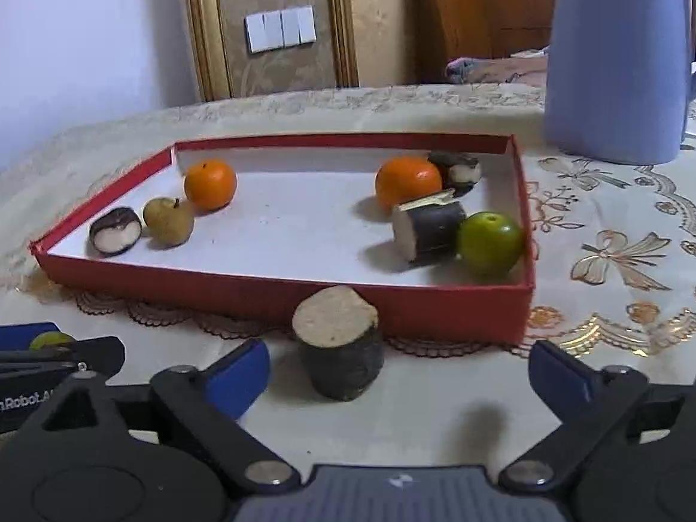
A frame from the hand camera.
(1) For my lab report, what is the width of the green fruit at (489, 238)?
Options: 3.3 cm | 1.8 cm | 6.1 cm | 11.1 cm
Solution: 3.3 cm
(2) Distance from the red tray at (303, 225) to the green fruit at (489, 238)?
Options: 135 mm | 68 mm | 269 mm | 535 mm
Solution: 135 mm
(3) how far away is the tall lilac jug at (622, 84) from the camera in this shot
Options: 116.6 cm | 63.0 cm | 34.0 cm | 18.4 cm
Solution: 34.0 cm
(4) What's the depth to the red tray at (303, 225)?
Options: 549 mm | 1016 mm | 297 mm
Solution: 297 mm
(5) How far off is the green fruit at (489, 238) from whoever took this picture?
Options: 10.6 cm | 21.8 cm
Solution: 21.8 cm
